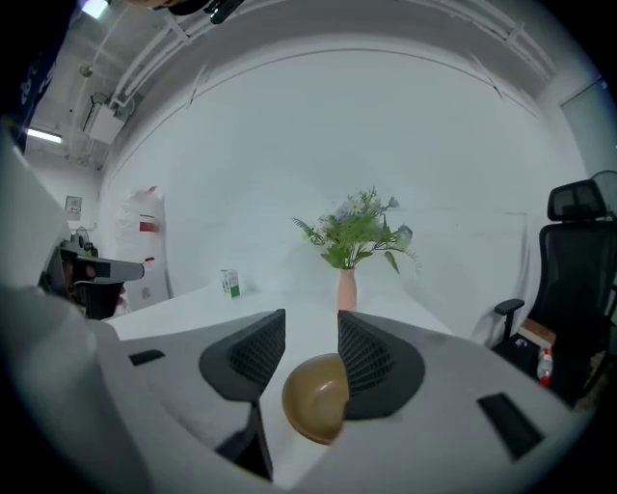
Question: Which has more distance from the camera: the point at (332, 235) or the point at (224, 257)?
Answer: The point at (224, 257).

Question: Which has more distance from the camera: the point at (228, 161) or the point at (258, 301)?
Answer: The point at (228, 161).

Question: Which has more distance from the camera: the point at (362, 163) or the point at (376, 198)?
Answer: The point at (362, 163).

Question: Depth to the point at (313, 277), please. [mm]
Answer: 549 mm.

Question: Estimate, in the real 3D scene, the distance from the point at (228, 161) to the point at (258, 301). [mm]
Answer: 654 mm.

